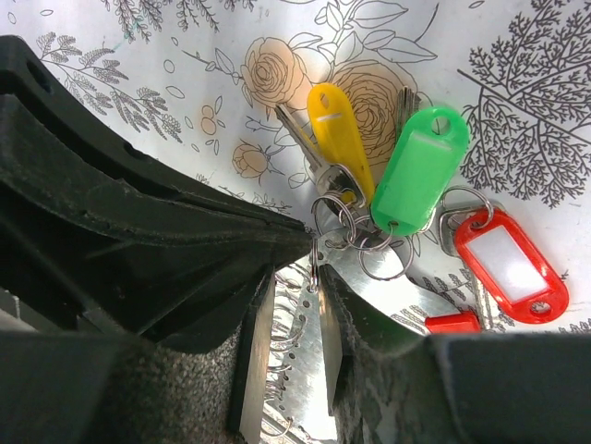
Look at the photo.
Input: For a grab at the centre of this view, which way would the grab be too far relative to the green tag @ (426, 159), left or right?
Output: left
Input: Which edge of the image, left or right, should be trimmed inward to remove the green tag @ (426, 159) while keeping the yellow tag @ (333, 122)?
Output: right
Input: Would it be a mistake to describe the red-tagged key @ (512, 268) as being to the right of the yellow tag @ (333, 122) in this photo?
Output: no
